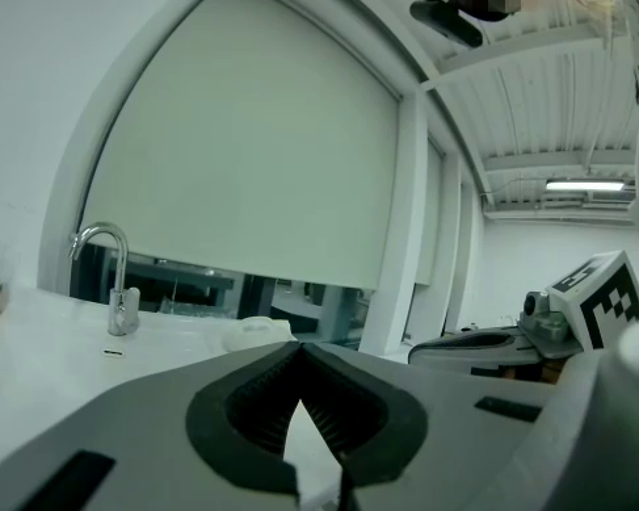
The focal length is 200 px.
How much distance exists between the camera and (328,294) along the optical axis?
1.64 metres

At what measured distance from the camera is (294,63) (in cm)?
75.0

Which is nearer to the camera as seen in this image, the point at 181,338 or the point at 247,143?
the point at 181,338

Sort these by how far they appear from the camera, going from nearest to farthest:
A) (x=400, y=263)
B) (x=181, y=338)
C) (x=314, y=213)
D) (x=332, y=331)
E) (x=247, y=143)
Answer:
(x=181, y=338)
(x=247, y=143)
(x=314, y=213)
(x=400, y=263)
(x=332, y=331)

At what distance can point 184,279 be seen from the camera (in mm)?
1058

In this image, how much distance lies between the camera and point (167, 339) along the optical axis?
1.280 feet

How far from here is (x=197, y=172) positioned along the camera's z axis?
588mm

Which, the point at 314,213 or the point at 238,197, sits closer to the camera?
the point at 238,197

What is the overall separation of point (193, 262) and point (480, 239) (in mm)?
3932

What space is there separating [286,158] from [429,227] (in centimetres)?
161.2

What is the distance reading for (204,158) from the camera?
1.947 feet

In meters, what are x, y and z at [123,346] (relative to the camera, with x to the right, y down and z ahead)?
(-0.429, 0.213, 0.299)

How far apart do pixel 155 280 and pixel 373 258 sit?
1370 millimetres

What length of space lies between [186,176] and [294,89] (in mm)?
667

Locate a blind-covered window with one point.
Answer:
(257, 150)

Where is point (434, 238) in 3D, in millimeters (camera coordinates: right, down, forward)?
(1203, -168, 1937)

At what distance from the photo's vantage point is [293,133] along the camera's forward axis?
2.646 ft

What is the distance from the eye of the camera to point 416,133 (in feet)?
4.14

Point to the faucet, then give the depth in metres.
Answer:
(118, 311), 0.292 metres
